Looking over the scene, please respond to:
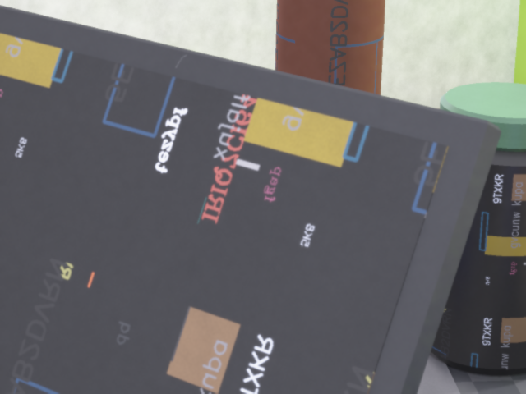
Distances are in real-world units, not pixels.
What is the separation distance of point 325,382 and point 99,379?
0.075 m

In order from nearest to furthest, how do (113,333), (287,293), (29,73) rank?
(287,293)
(113,333)
(29,73)

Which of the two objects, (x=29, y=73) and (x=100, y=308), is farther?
(x=29, y=73)

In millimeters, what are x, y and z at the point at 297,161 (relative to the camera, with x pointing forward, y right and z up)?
(452, 9, 10)

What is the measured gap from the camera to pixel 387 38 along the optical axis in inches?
155.07

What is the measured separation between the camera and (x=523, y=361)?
74.4 cm

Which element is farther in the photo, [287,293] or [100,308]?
[100,308]

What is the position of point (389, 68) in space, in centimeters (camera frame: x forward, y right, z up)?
(397.0, 30.2, 30.6)

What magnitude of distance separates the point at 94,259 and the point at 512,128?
0.276 m

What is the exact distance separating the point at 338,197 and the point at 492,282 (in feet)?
0.985

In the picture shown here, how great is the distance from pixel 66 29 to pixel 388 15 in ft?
11.308

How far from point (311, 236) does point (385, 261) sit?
0.079 ft

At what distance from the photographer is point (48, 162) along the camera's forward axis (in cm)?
50.2

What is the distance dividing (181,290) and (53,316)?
0.046 metres

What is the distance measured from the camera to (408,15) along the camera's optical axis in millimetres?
3954

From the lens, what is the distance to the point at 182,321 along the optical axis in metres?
0.462

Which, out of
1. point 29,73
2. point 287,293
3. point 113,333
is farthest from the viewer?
point 29,73

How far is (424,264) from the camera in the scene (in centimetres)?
42.5

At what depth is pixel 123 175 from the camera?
48.5 centimetres

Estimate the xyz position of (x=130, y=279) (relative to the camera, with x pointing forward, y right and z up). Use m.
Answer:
(0.475, -0.038, -0.024)

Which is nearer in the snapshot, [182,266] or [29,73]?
[182,266]

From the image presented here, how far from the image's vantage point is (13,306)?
0.497 meters

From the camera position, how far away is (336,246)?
44.0cm
